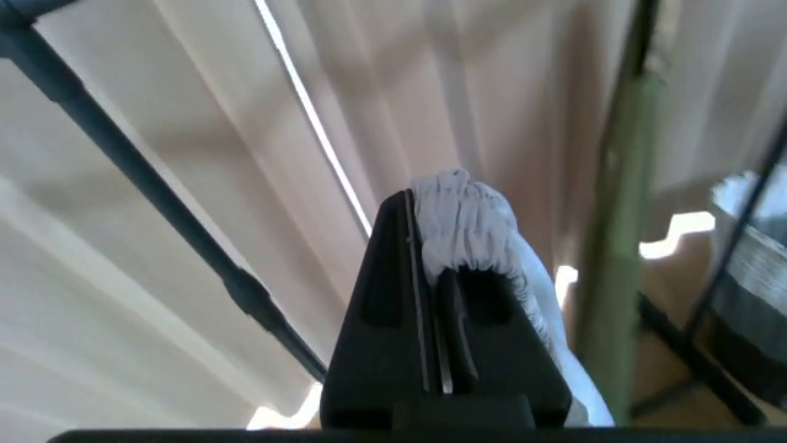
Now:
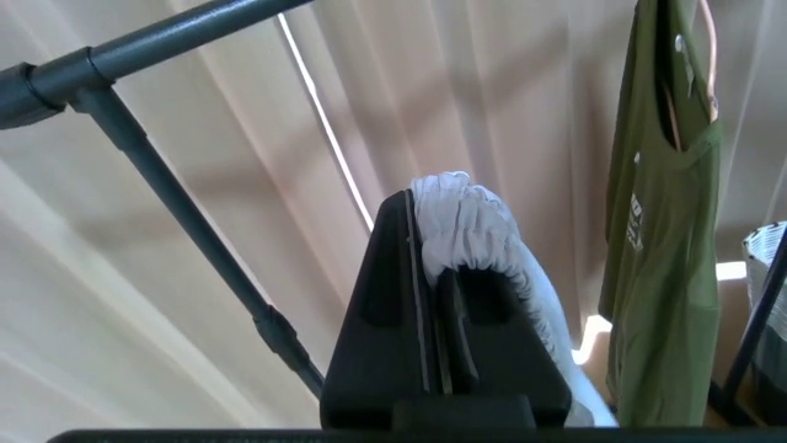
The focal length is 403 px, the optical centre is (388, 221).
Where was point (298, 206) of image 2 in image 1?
[269, 164]
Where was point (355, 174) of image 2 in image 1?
[328, 129]
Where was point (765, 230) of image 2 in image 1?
[732, 182]
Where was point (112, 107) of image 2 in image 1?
[36, 50]
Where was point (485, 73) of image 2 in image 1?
[463, 20]
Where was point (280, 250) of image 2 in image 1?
[253, 211]
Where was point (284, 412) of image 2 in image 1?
[266, 371]
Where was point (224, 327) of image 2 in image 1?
[199, 291]
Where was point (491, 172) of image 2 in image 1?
[468, 127]
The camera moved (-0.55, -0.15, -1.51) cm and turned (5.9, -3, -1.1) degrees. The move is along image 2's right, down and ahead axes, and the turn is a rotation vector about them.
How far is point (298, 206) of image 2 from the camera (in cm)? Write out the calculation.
Match in image 1: (269, 164)
Lens distortion: small
With the camera's turn undone = (269, 164) rotated by (-5.9, 3, 1.1) degrees = (293, 204)
Disparity in x = 293 - 298 = -5 px, too small to triangulate
Estimated depth ≈ 72.1 cm
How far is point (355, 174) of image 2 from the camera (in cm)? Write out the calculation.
Match in image 1: (328, 129)
Lens distortion: small
With the camera's turn undone = (328, 129) rotated by (-5.9, 3, 1.1) degrees = (352, 171)
Disparity in x = 352 - 355 = -3 px, too small to triangulate
Estimated depth ≈ 65.6 cm
